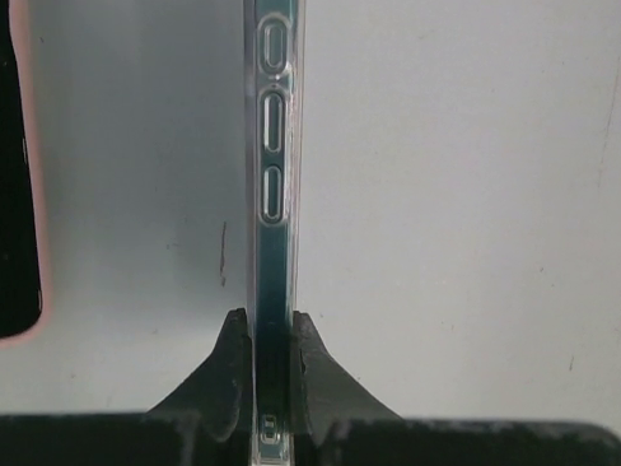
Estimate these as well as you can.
pixel (393,298) depth estimate (cm) = 23.1
distance pixel (210,87) to pixel (3,145) (cm) = 6.6
pixel (3,145) distance from lens (cm) = 13.5
range to pixel (210,87) (cm) = 16.5
which farther pixel (127,164) or pixel (18,135) = pixel (127,164)
estimated depth of pixel (79,159) (cm) = 15.3
